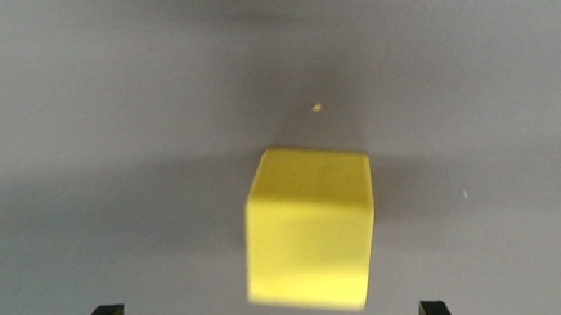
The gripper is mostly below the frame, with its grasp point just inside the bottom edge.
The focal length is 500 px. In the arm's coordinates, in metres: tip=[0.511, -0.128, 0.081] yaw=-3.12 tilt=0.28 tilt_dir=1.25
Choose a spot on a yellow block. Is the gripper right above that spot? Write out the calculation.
Yellow block: pixel (310, 229)
Where the gripper would land: (282, 263)
Gap right in the image: about 0.010 m
Gap up in the image: about 0.016 m
Image right, in the arm's axes = (cos(yaw), sin(yaw)) = (cos(-3.12), sin(-3.12)) = (-1.000, -0.022)
Image up, in the arm's axes = (-sin(yaw), cos(yaw)) = (0.022, -1.000)
Move = gap right * image right + gap up * image up = 0.010 * (-1.000, -0.022) + 0.016 * (0.022, -1.000) = (-0.010, -0.016) m
Goal = tip + move = (0.511, -0.128) + (-0.010, -0.016) = (0.501, -0.144) m
Distance to move = sqrt((-0.010)^2 + (-0.016)^2) = 0.019 m
Lined up (within 0.02 m)? 0.019 < 0.02, so yes
